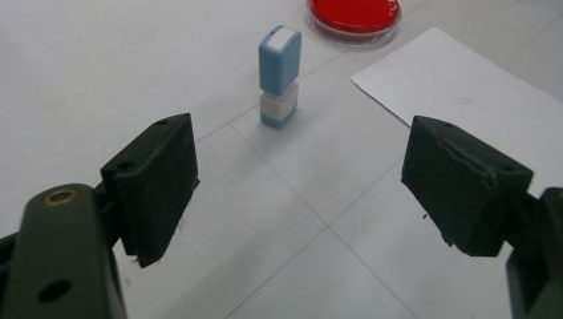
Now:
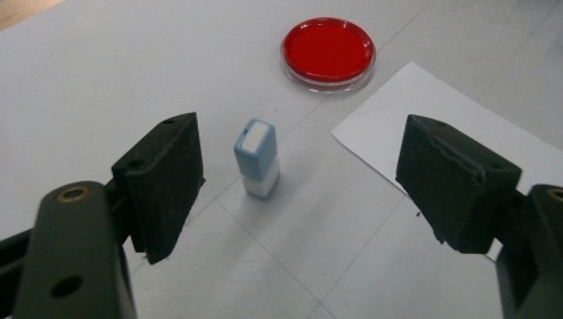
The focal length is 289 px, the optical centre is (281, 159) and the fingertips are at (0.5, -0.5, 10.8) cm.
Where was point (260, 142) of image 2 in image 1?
[287, 42]
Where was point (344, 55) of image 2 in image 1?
[369, 9]
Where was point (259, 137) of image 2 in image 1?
[285, 39]
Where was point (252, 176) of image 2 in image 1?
[272, 89]
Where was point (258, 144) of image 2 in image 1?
[284, 43]
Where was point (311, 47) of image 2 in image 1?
[337, 1]
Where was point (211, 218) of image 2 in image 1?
[222, 139]
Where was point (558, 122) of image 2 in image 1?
out of view
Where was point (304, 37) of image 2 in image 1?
out of view
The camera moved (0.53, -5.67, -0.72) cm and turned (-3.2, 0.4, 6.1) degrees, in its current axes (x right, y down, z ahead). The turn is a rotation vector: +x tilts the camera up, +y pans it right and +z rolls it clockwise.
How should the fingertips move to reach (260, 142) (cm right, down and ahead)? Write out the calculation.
Match in image 1: (287, 42)
Lens distortion: small
With the camera's turn undone = (287, 42) rotated by (3.2, -0.4, -6.1) degrees = (271, 23)
Parallax in y = 23 - 142 = -119 px
Pixels from centre = 23 - 159 = -136 px
Depth = (focal length × move down - pixels from centre × move ahead) / parallax = (289 × (-5.67) - (-136) × (-0.72)) / (-119) = (-1638.63 - 97.92) / (-119) = -1736.55 / (-119) = 14.6 cm
Right of the camera = (x - centre x) × depth / focal length = (260 - 281) × 14.6 / 289 = -1.1 cm
Down from the camera = (y - centre y) × depth / focal length = (142 - 159) × 14.6 / 289 = -0.9 cm
Offset = (right, down, depth) - fingertips = (-1.1, -0.9, 14.6) - (0.5, -0.5, 10.8) = (-1.6, -0.4, 3.8) cm
Between the fingers? no
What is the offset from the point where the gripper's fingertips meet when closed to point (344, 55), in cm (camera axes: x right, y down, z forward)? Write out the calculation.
Match in image 1: (369, 9)
Lens distortion: small
With the camera's turn undone = (369, 9) rotated by (3.2, -0.4, -6.1) degrees = (352, -21)
Parallax in y = -21 - 55 = -76 px
Pixels from centre = -21 - 159 = -180 px
Depth = (focal length × move down - pixels from centre × move ahead) / parallax = (289 × (-5.67) - (-180) × (-0.72)) / (-76) = (-1638.63 - 129.6) / (-76) = -1768.23 / (-76) = 23.3 cm
Right of the camera = (x - centre x) × depth / focal length = (344 - 281) × 23.3 / 289 = 5.1 cm
Down from the camera = (y - centre y) × depth / focal length = (55 - 159) × 23.3 / 289 = -8.4 cm
Offset = (right, down, depth) - fingertips = (5.1, -8.4, 23.3) - (0.5, -0.5, 10.8) = (4.6, -7.9, 12.5) cm
Between the fingers? no
